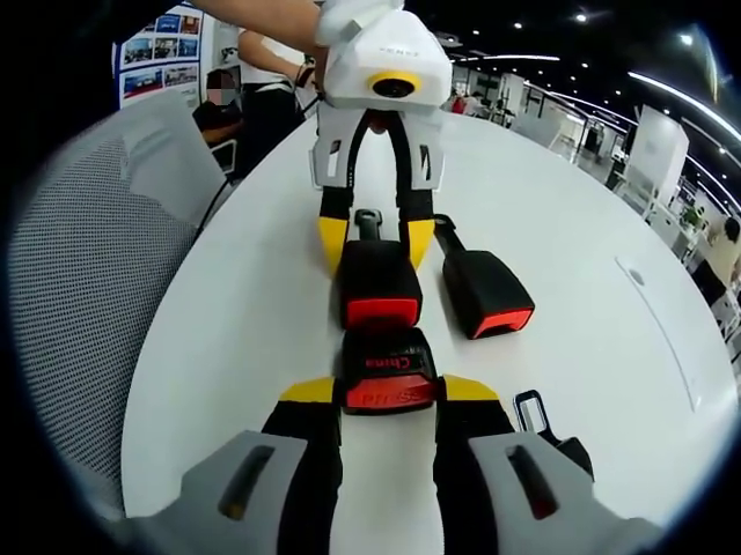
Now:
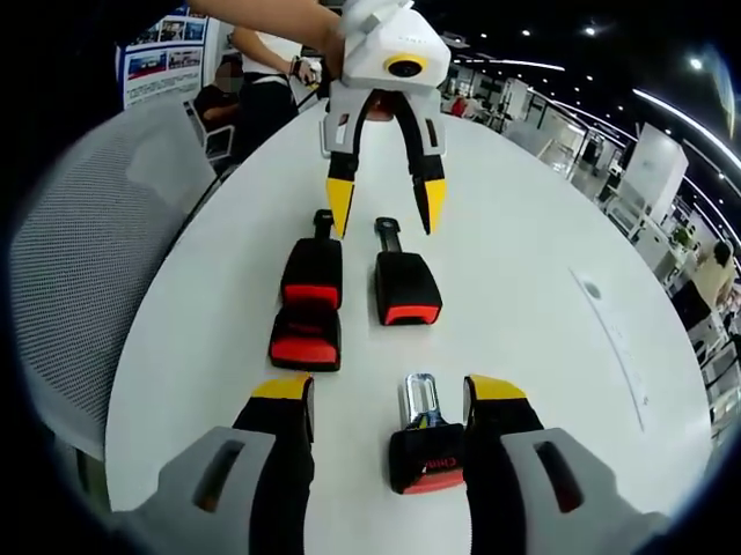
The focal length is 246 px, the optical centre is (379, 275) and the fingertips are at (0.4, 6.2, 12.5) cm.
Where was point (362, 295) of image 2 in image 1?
[435, 303]
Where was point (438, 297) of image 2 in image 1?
[528, 299]
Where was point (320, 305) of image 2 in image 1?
[395, 322]
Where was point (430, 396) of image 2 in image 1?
[538, 412]
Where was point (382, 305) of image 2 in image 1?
[470, 316]
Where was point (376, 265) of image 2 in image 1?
[446, 268]
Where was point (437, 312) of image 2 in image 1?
[528, 316]
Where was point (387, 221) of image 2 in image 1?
[438, 218]
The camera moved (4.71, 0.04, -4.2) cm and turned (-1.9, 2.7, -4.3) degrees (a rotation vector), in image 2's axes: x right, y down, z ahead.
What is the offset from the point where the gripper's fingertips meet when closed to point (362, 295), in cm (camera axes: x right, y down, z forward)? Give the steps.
Match in image 1: (435, 303)
Lens distortion: small
Corrected for the turn = (435, 303) rotated by (1.9, -2.7, 4.3) degrees = (421, 298)
Parallax in x = 421 - 362 = 59 px
Pixels from centre = 421 - 379 = 42 px
Depth = (focal length * move right - pixels from centre * move ahead) / parallax = (246 * 4.71 - 42 * (-4.2)) / 59 = (1158.66 - (-176.4)) / 59 = 1335.06 / 59 = 22.6 cm
Right of the camera = (x - centre x) * depth / focal length = (362 - 379) * 22.6 / 246 = -1.6 cm
Down from the camera = (y - centre y) * depth / focal length = (295 - 275) * 22.6 / 246 = 1.8 cm
Offset = (right, down, depth) - fingertips = (-1.6, 1.8, 22.6) - (0.4, 6.2, 12.5) = (-2.0, -4.4, 10.1) cm
Between the fingers? no
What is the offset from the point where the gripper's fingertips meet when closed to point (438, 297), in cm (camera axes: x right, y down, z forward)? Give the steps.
Match in image 1: (528, 299)
Lens distortion: too large to triangulate
Depth by eye: about 19.4 cm
Right of the camera: about 4.8 cm
Down from the camera: about 1.8 cm
Offset = (right, down, depth) - fingertips = (4.8, 1.8, 19.4) - (0.4, 6.2, 12.5) = (4.4, -4.4, 6.9) cm
Between the fingers? no
